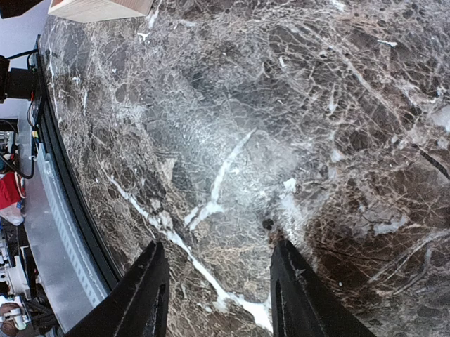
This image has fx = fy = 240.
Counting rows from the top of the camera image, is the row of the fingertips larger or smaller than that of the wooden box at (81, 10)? larger
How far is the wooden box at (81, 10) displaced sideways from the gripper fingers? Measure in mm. 125 mm left
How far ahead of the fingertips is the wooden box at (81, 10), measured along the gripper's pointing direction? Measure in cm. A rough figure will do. around 16 cm
